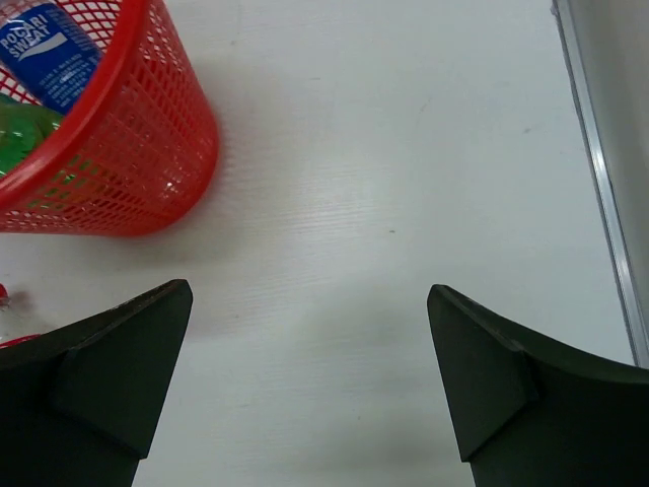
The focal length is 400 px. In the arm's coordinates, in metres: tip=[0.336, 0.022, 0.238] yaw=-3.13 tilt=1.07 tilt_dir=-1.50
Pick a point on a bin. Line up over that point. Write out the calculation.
Bin: pixel (122, 151)
Spot straight below the gripper: (341, 310)
Gap right in the picture ≈ -0.113 m
Gap up in the picture ≈ 0.082 m
Picture right, in the arm's axes = (cos(yaw), sin(yaw)) = (cos(-3.13), sin(-3.13)) = (-1.000, -0.012)
Picture up, in the arm's axes = (-sin(yaw), cos(yaw)) = (0.012, -1.000)
Move = gap right × picture right + gap up × picture up = -0.113 × (-1.000, -0.012) + 0.082 × (0.012, -1.000) = (0.114, -0.081) m
New position = tip + move = (0.336, 0.022) + (0.114, -0.081) = (0.450, -0.059) m
Distance to move = √(0.114² + (-0.081)²) = 0.140 m
Already lined up (within 0.02 m)? 0.140 ≥ 0.02, so no
